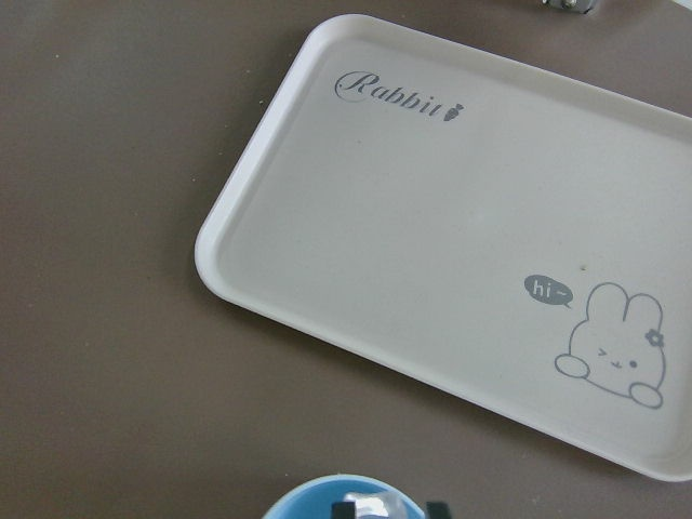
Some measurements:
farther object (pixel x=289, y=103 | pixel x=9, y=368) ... Pixel x=289, y=103.
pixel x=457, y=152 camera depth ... 32.6 cm.
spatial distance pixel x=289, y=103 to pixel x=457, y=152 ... 11.8 cm.
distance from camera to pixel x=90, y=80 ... 35.2 cm.
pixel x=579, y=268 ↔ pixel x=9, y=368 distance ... 33.8 cm.
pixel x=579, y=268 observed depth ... 29.9 cm.
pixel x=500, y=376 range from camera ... 27.9 cm.
